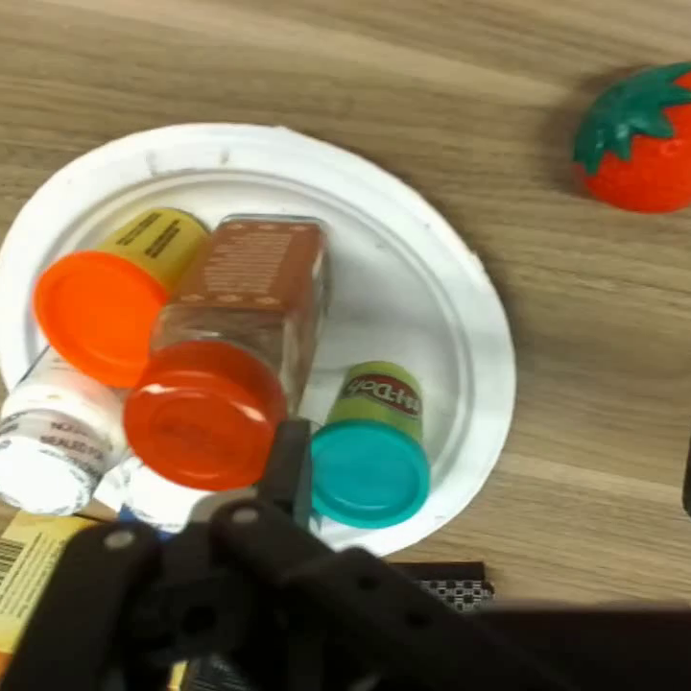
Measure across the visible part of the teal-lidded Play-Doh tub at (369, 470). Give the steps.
Real size ~ 6.7 cm
Edge pixels: (371, 362), (371, 529)
Size in the image = 529 - 362 = 167 px
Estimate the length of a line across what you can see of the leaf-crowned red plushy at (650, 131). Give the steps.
Real size ~ 4.3 cm
Edge pixels: (643, 69), (660, 213)
Size in the image = sqrt((660 - 643)**2 + (213 - 69)**2) = 145 px
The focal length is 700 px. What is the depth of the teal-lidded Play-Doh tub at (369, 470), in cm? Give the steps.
Distance = focal length * real size / size in the image = 700 * 6.7 / 167 = 28.1 cm
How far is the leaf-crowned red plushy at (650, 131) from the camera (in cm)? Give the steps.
Distance = focal length * real size / size in the image = 700 * 4.3 / 145 = 20.8 cm
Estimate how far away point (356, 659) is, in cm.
8.5
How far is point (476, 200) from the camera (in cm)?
25.9
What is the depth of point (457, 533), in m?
0.36
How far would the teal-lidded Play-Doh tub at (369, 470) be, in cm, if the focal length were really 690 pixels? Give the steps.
Distance = focal length * real size / size in the image = 690 * 6.7 / 167 = 27.7 cm
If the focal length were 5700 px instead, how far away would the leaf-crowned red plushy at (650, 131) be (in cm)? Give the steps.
Distance = focal length * real size / size in the image = 5700 * 4.3 / 145 = 169.0 cm
